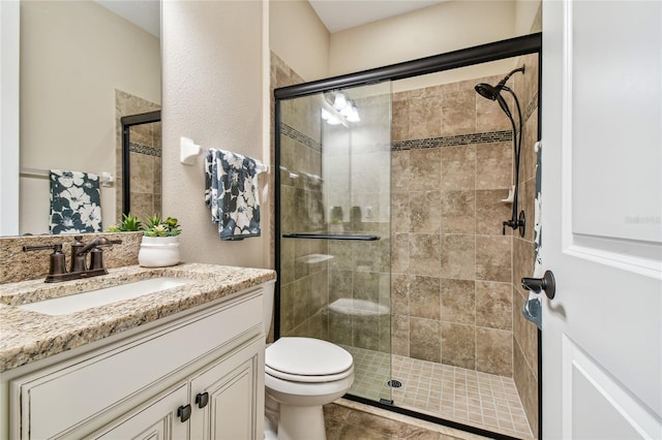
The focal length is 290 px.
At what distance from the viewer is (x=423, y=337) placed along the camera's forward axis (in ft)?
7.42

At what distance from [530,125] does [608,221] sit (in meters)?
1.39

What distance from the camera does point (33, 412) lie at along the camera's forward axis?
44 cm

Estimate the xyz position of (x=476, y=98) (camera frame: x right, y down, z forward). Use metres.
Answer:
(1.08, -0.90, 2.12)

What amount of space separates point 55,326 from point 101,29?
1.11 m

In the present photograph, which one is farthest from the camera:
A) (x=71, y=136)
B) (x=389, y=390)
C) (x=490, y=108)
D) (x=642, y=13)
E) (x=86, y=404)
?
(x=490, y=108)

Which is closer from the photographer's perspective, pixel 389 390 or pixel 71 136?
pixel 71 136

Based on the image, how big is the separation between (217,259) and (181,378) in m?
0.83

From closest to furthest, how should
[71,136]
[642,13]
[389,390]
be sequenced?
[642,13]
[71,136]
[389,390]

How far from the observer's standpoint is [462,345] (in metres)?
2.15

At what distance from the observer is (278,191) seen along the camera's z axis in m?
1.93

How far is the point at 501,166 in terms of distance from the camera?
205 centimetres

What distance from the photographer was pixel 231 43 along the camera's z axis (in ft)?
5.15

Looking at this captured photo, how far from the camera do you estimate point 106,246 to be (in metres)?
1.02

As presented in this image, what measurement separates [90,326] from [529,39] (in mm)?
1828

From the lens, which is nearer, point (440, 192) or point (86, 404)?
point (86, 404)

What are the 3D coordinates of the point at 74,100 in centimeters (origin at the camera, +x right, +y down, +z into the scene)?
(-88, -41, 98)

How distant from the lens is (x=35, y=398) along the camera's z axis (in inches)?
17.3

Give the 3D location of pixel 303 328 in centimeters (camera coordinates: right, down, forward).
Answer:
(-20, 79, 207)

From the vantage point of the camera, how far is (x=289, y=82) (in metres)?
2.04

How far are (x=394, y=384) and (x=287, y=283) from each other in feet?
3.22

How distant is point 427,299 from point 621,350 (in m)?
1.92

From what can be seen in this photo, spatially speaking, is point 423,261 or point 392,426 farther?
point 423,261
